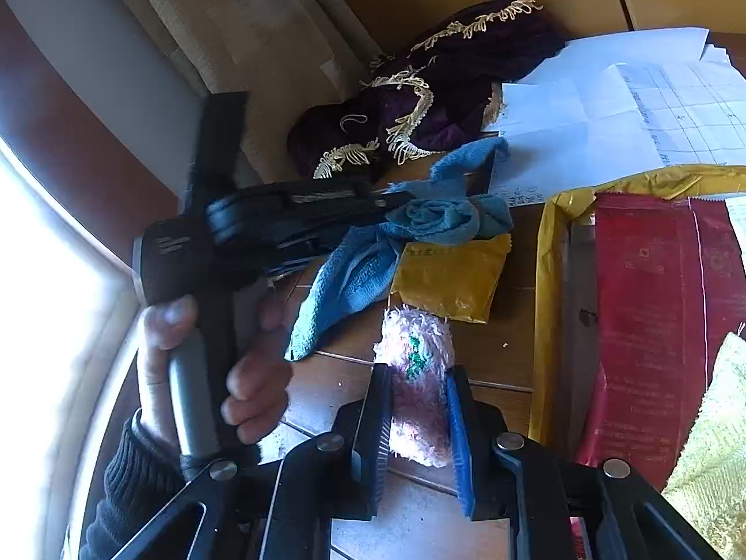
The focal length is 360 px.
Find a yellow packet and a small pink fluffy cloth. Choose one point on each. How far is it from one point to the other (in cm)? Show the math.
Yellow packet: at (449, 278), depth ≈ 21.9 cm
Small pink fluffy cloth: at (415, 376), depth ≈ 11.4 cm
Gap in the image plane ≈ 4.0 cm
Depth gap = 21.9 - 11.4 = 10.5 cm
Straight-line distance = √(gap in the image plane² + depth gap²) = √(4.0² + 10.5²) = 11.2 cm
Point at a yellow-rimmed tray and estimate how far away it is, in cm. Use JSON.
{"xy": [544, 290], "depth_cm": 14.8}
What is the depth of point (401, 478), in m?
0.180
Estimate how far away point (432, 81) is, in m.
0.356
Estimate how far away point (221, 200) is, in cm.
13.7
